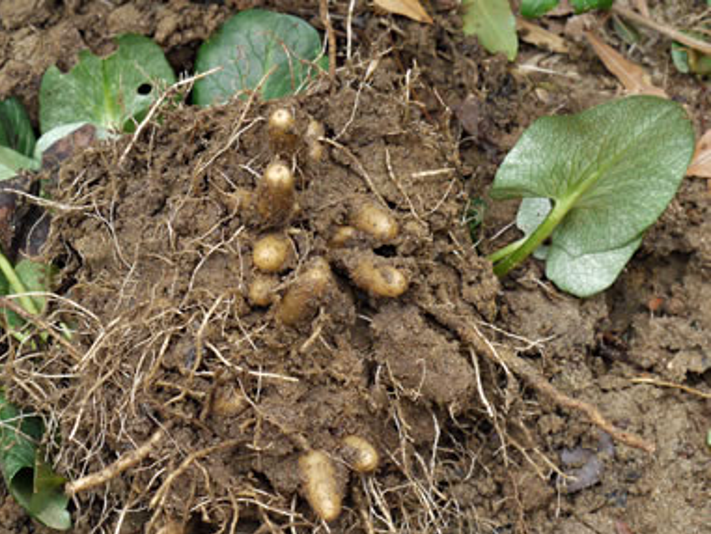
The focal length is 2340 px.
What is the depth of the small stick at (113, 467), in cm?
62.4
